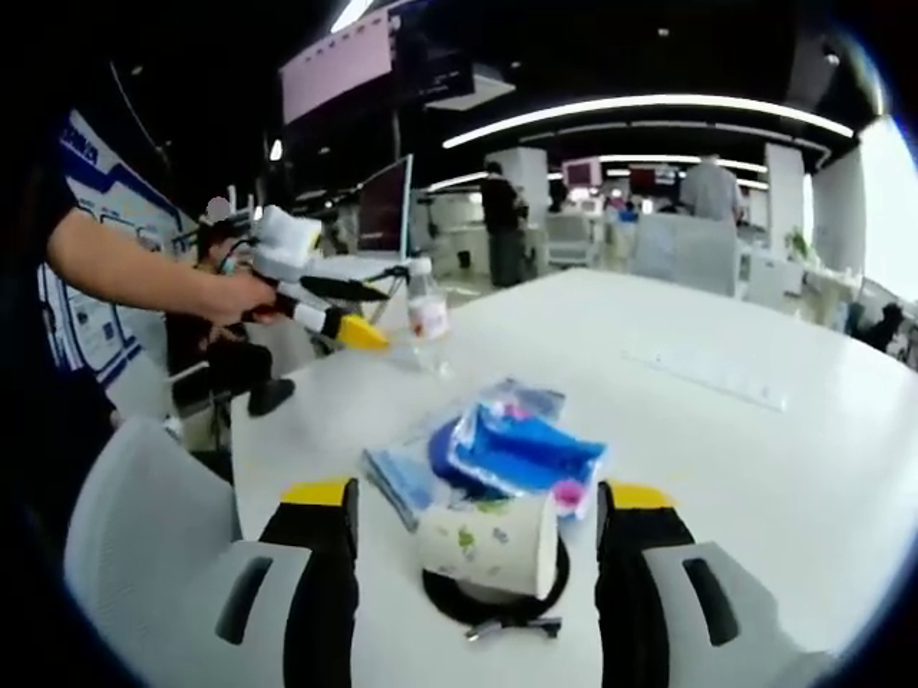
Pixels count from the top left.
If the camera may only move in a straight line, which of the bottle near <428, 318> or the paper cup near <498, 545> is the shorter trip to bump?

the paper cup

Which is nearer to bumping into the top border of the picture: the bottle near <428, 318> or the paper cup?

the bottle

If the picture loses rows of pixels from its bottom, does the paper cup outlast the bottle near <428, 318>?

no

If depth keying removed only the more distant of the paper cup and the bottle near <428, 318>, would the bottle near <428, 318> disappear from the picture?

yes

